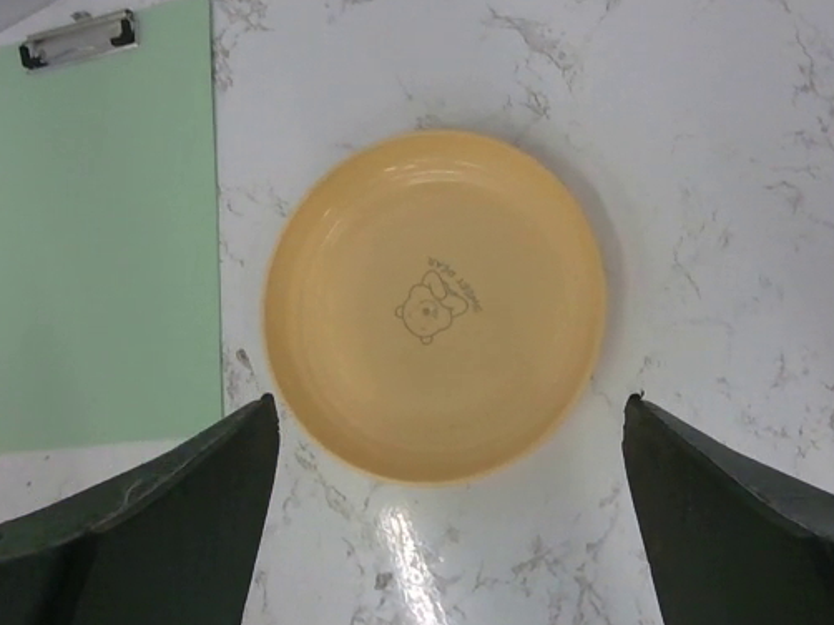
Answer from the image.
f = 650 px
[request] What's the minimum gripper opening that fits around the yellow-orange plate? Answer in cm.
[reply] 19.6
